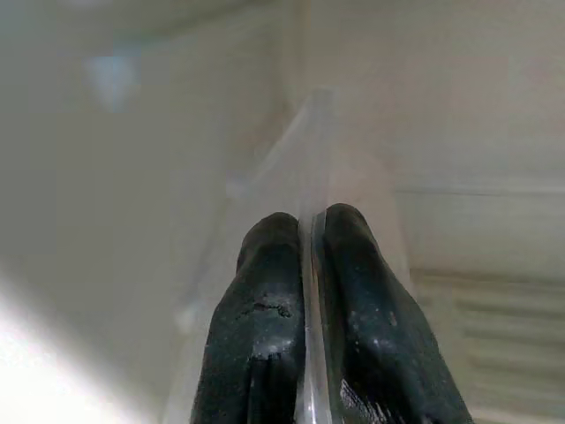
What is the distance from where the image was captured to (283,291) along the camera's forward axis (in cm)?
6.3

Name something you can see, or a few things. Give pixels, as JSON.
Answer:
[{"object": "clear container", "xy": [310, 169]}]

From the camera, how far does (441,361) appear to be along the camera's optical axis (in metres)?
0.06

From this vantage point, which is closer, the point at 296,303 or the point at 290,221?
the point at 296,303

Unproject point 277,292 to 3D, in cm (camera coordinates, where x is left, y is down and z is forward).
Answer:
(0.1, 1.4, 6.2)

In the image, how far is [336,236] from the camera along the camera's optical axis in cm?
7.8

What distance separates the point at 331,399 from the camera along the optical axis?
0.07 meters

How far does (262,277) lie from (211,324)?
12mm

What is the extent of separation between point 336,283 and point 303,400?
0.83 inches

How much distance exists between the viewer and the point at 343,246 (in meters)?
0.07

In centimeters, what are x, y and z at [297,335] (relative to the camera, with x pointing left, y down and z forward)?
(-0.3, 2.1, 6.0)

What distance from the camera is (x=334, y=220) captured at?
8.7cm

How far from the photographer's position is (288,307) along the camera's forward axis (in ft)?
0.20

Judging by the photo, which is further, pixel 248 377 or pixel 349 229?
pixel 349 229

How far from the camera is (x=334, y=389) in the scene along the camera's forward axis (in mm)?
66

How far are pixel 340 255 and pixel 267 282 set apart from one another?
0.053ft

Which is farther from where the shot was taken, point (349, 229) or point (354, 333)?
point (349, 229)

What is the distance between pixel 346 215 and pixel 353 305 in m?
0.03
